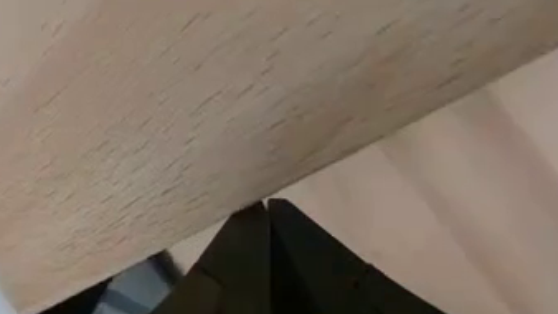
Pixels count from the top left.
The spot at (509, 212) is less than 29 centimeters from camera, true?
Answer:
Yes.
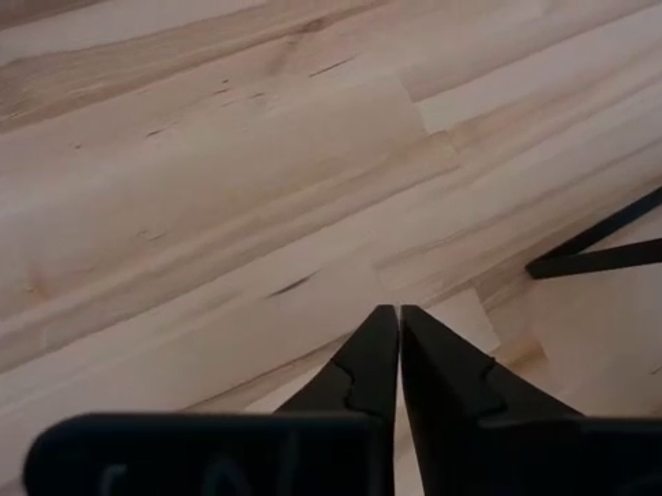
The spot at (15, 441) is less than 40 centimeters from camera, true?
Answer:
Yes.
